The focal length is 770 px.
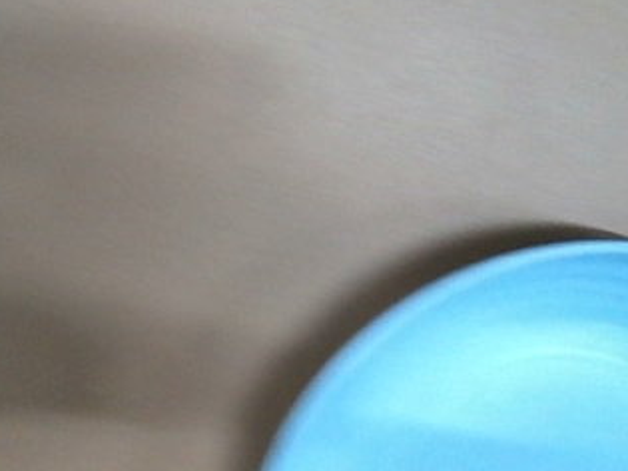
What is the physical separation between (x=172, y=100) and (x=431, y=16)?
3.07 inches

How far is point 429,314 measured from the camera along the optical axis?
0.226m

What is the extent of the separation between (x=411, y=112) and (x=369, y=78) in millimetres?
16

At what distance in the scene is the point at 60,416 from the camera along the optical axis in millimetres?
234

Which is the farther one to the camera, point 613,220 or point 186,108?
point 613,220

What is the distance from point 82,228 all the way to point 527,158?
0.135m

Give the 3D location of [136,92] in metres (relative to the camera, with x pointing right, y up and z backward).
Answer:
(-0.051, 0.041, -0.218)

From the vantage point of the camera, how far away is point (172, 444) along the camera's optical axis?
0.241m

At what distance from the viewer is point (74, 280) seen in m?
0.226

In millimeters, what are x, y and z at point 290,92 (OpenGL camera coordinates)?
(-7, 41, -225)

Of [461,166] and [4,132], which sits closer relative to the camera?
[4,132]

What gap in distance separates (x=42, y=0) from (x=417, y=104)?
110mm

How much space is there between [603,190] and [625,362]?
0.184 feet

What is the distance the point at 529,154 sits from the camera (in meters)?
0.239

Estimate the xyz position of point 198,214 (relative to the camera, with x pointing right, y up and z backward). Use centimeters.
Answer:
(-3.5, 0.6, -22.8)

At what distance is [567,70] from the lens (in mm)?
236

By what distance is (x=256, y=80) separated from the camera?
8.76 inches

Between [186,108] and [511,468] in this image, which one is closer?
[186,108]

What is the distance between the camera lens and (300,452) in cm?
22.6

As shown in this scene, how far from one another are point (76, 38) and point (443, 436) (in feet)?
0.542

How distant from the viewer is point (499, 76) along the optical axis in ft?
0.764
